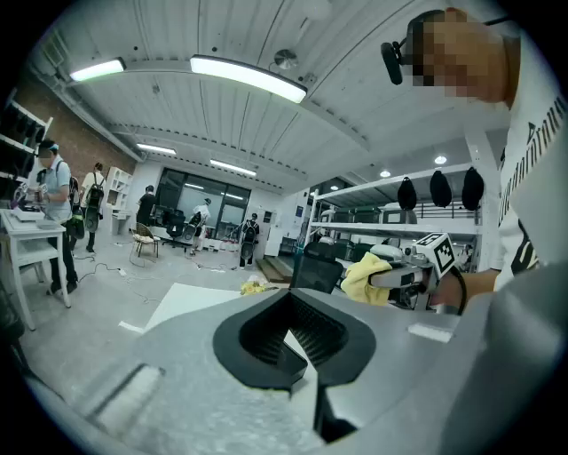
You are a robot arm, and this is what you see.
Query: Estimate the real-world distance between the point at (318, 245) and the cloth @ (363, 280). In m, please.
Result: Best guess: 1.2 m.
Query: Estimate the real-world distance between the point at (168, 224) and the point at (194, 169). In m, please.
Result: Best guess: 2.1 m.
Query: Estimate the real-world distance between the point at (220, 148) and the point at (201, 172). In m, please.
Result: Best guess: 2.1 m.
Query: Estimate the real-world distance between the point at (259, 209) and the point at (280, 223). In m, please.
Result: Best guess: 1.0 m.
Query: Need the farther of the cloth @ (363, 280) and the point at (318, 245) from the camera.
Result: Looks like the point at (318, 245).
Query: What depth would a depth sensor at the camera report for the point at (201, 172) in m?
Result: The depth is 4.2 m.
